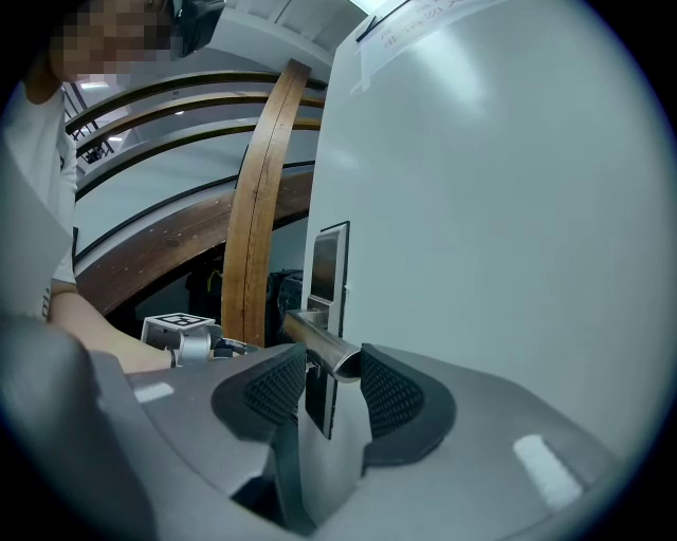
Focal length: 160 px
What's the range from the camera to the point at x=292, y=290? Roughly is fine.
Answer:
About 106 cm.
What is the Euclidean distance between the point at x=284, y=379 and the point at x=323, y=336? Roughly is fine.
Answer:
About 5 cm.
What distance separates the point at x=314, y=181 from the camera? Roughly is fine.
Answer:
About 30 cm.
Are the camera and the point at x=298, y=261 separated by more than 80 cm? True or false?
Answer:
True.
